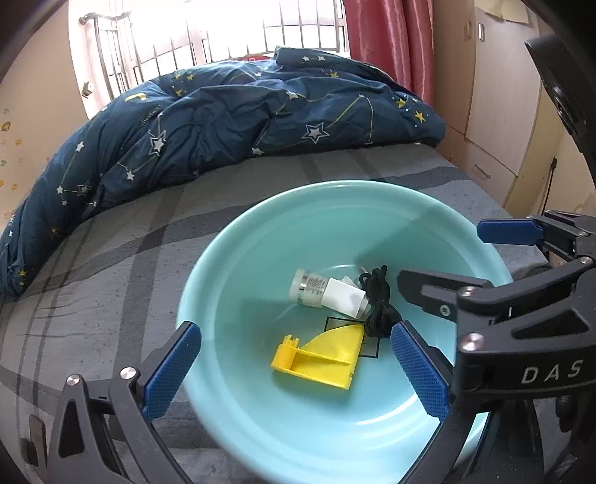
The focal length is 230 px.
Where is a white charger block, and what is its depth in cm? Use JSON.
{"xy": [344, 299], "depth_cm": 21.4}
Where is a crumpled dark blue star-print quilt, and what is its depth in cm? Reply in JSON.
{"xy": [223, 123], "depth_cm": 41.5}
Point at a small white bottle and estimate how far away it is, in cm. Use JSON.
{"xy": [308, 288], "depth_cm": 22.9}
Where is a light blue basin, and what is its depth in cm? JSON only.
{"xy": [261, 230], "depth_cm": 22.3}
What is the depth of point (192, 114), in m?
0.382
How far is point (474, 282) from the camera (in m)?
0.068
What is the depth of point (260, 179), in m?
0.425
